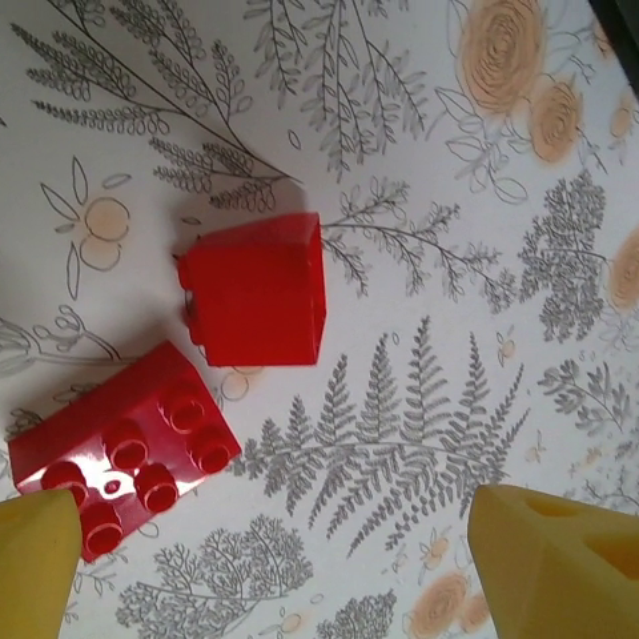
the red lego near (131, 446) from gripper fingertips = 1.8 in
